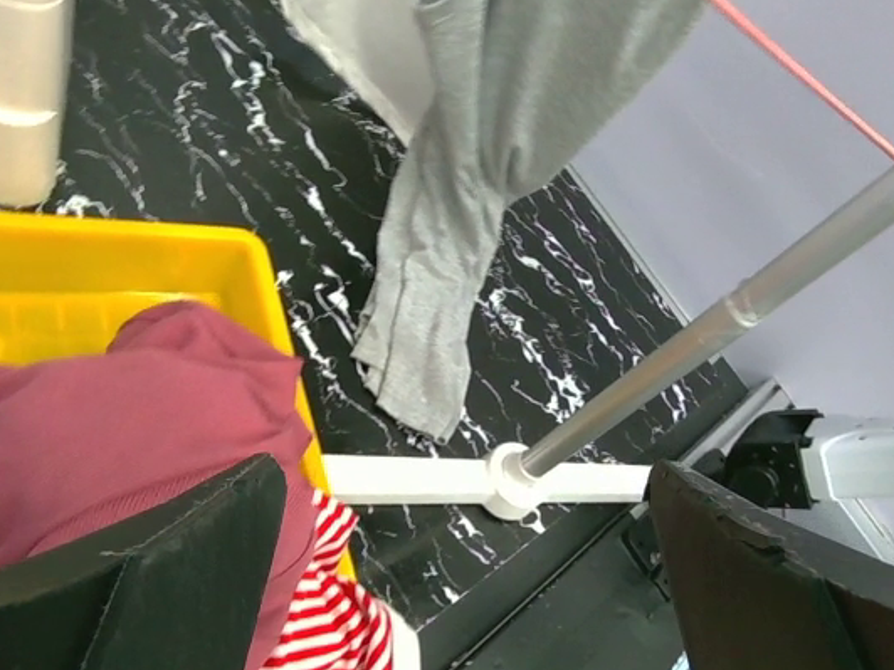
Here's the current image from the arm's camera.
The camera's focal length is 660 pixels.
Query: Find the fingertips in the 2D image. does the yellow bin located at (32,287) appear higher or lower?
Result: higher
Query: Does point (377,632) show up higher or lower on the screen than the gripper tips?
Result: lower
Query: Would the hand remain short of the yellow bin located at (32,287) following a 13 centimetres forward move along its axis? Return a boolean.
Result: true
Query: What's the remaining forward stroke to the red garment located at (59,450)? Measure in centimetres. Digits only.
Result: 4.4
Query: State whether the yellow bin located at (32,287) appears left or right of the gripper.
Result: left
